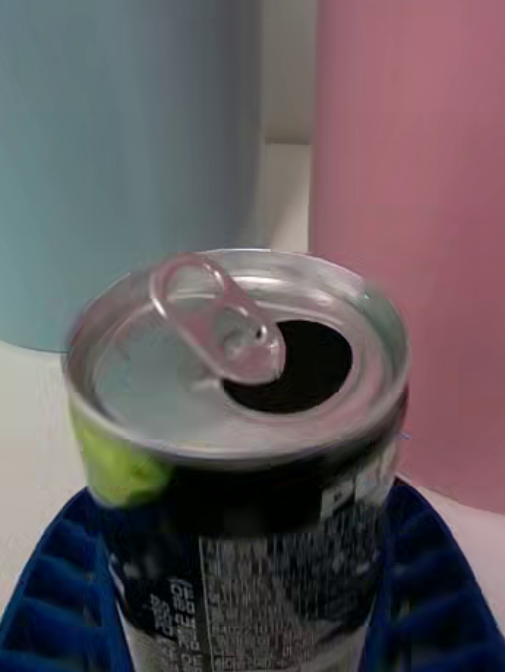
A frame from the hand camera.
Given pixel x=504, y=116 and pixel x=349, y=211, return the one farther from the camera. Tell me briefly.
=> Pixel x=349, y=211 sits farther back.
Given pixel x=371, y=189 and pixel x=495, y=612, return the one farther from the camera. Tell me briefly.
=> Pixel x=495, y=612 sits farther back.
Given pixel x=70, y=221 and pixel x=378, y=128, return the one farther from the camera. Tell me briefly.
=> Pixel x=70, y=221 sits farther back.
What's the depth of pixel x=486, y=504 in this frame? Tell me briefly.
=> Approximately 0.180 m.
I want to know how far pixel x=378, y=128 is from pixel x=504, y=116. Tell me briefly.
=> 0.029 m or so.
Let me check the distance from pixel x=486, y=504 to pixel x=371, y=189. Tell me briefly.
=> About 0.106 m.
